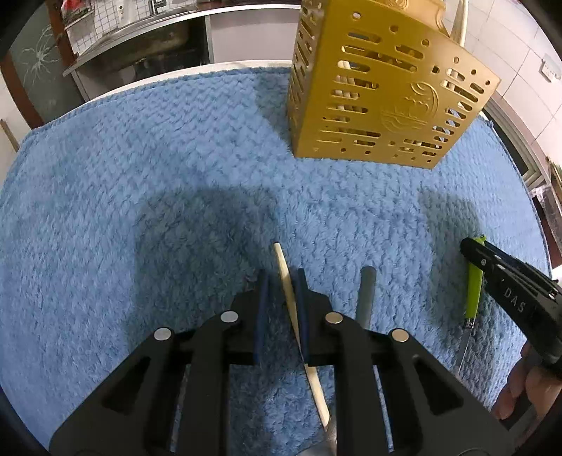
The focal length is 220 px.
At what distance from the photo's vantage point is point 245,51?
740 mm

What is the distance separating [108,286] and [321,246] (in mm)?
152

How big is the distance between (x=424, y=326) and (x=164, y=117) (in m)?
0.291

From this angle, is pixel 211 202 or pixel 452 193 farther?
pixel 452 193

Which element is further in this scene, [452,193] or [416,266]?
[452,193]

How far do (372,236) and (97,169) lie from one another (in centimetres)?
24.7

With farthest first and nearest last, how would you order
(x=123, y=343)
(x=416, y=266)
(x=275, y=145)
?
(x=275, y=145)
(x=416, y=266)
(x=123, y=343)

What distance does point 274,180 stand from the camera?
6.09 inches

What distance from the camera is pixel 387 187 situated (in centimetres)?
16.3

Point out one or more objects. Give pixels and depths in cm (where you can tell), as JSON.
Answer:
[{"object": "green handle", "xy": [472, 291]}, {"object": "blue towel", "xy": [140, 175], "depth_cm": 14.8}, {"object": "grey-handled utensil", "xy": [365, 294], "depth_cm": 12.5}, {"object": "pale chopstick", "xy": [286, 276], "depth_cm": 12.2}, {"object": "yellow perforated utensil holder", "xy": [382, 94], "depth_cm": 10.9}]

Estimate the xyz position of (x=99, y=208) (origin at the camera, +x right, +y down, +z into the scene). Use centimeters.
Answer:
(-15.0, -1.2, 13.2)

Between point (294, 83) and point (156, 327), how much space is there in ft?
0.664

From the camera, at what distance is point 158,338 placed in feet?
0.192

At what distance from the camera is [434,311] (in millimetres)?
123

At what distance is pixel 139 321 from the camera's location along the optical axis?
0.106m

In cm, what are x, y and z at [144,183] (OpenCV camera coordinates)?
(-10.7, -3.1, 14.5)

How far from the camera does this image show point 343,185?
159mm

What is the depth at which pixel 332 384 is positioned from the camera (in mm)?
101
